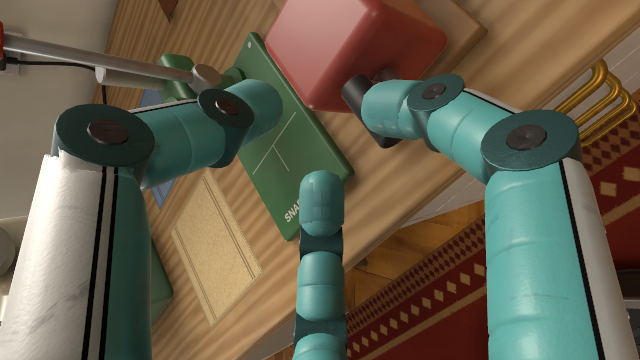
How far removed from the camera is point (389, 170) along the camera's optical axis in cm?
29.4

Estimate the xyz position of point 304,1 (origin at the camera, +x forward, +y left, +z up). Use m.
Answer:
(0.206, 0.009, 0.099)

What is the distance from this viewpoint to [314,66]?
20.5 cm

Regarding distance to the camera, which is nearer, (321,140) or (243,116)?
(243,116)

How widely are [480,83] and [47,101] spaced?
0.781 m

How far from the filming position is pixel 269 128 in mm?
124

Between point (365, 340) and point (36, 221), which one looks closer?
point (36, 221)

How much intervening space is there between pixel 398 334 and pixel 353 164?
41.09 inches

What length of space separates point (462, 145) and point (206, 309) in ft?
1.620

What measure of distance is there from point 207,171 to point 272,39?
0.936ft

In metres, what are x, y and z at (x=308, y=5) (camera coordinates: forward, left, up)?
(0.204, 0.006, 0.096)

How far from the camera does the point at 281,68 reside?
0.735ft

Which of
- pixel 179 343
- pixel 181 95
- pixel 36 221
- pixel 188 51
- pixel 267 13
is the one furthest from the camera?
pixel 179 343

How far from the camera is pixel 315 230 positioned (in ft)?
0.478

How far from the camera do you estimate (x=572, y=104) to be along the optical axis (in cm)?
30.2

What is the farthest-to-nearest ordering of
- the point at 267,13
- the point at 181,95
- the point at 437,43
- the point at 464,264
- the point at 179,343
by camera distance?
the point at 464,264
the point at 179,343
the point at 267,13
the point at 181,95
the point at 437,43

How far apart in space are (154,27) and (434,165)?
472mm

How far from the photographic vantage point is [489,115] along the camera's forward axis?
0.088 m

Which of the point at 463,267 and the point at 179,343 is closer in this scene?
the point at 179,343

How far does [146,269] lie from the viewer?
0.215ft

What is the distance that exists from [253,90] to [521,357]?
97 millimetres

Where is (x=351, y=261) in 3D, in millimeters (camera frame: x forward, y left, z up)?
(332, -28, -73)

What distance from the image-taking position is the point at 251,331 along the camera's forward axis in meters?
0.441
